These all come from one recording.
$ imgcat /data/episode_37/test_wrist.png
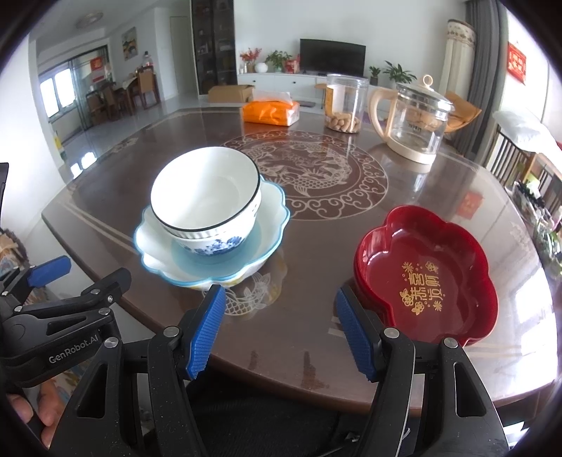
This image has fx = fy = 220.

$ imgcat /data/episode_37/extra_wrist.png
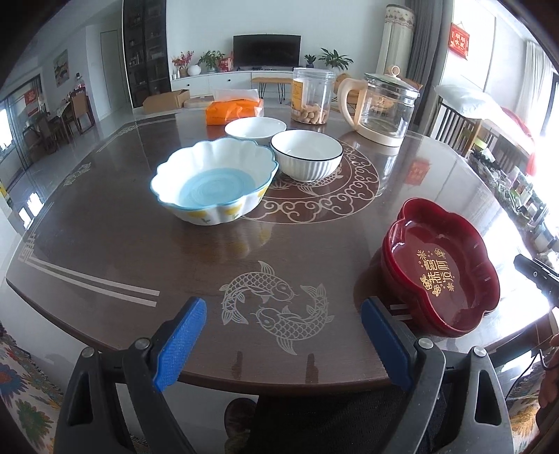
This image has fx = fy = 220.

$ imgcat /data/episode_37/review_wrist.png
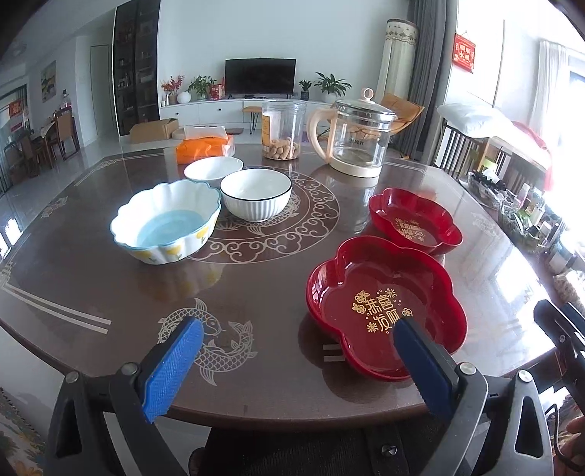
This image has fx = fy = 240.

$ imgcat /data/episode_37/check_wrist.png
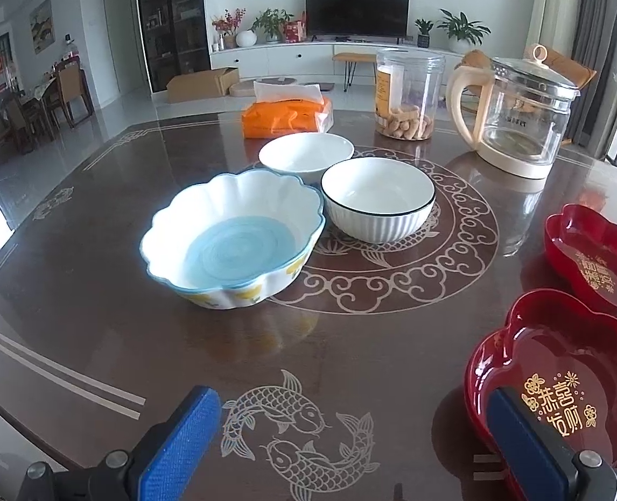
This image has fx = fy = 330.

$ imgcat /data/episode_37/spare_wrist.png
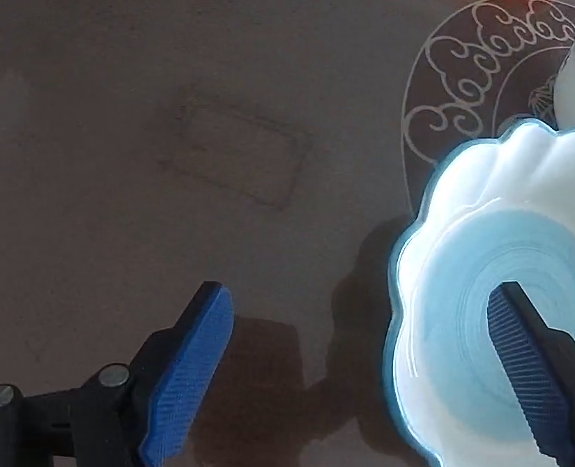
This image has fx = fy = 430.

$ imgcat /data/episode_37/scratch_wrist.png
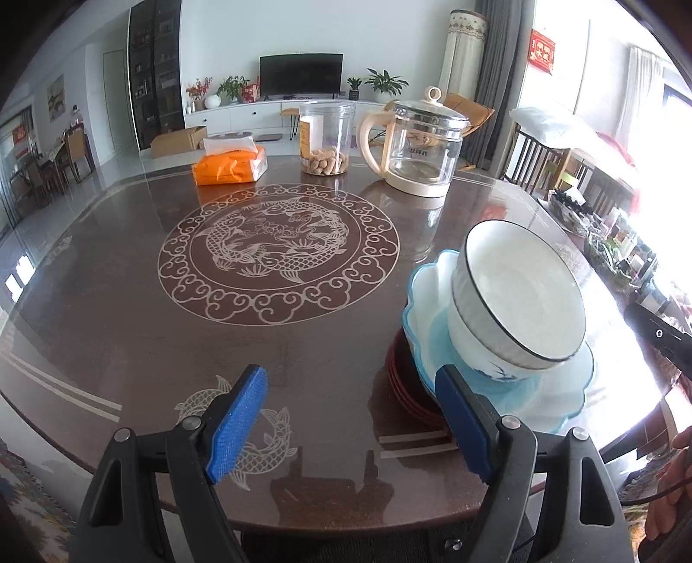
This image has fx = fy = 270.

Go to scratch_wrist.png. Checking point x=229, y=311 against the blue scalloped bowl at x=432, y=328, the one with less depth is the blue scalloped bowl at x=432, y=328.
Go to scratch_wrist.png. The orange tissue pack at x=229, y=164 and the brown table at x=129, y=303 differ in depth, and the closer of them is the brown table.
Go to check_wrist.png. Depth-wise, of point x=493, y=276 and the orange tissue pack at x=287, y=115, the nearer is point x=493, y=276.
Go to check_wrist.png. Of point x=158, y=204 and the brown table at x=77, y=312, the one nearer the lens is the brown table at x=77, y=312.
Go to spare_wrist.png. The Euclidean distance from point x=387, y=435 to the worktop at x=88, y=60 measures 24.0 cm.
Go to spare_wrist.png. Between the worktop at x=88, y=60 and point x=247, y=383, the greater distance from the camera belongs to the worktop at x=88, y=60.
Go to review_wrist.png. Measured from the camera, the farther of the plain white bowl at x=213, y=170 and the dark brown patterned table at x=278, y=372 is the plain white bowl.
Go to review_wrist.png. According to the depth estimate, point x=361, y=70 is 232.7 cm from the camera.
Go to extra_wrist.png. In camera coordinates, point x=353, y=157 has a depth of 40.9 cm.
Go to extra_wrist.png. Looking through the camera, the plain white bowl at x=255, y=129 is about 38.6 cm away.
